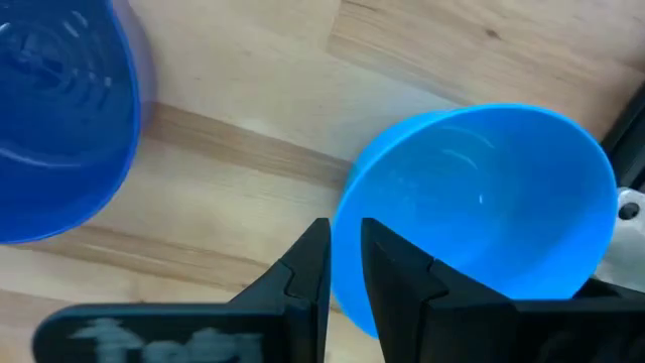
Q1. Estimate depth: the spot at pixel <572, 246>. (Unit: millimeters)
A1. 135 millimeters

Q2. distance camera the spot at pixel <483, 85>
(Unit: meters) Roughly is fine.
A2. 0.15 meters

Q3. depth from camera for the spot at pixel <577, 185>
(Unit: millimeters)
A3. 129 millimeters

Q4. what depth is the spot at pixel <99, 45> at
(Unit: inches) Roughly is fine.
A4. 5 inches

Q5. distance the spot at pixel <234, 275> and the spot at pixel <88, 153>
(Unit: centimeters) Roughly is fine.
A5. 10 centimeters

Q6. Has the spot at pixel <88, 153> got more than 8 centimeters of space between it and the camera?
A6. yes

